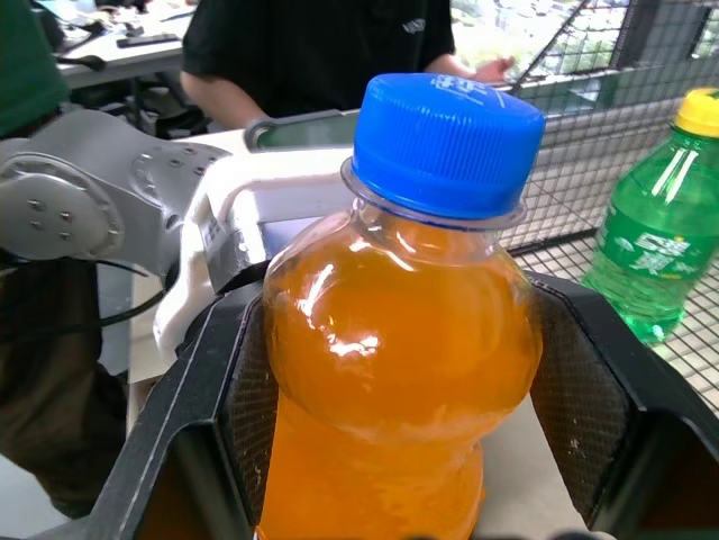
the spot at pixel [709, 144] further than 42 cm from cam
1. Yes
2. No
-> 2.
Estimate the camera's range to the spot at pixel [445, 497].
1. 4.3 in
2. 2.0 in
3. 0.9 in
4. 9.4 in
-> 1.
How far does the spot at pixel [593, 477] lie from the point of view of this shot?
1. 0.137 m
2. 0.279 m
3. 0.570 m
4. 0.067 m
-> 4.
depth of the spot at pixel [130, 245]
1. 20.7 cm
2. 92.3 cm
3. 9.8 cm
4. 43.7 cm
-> 1.
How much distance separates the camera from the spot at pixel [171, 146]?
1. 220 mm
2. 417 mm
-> 1.
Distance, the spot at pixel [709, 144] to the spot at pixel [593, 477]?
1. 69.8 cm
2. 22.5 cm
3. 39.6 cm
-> 2.
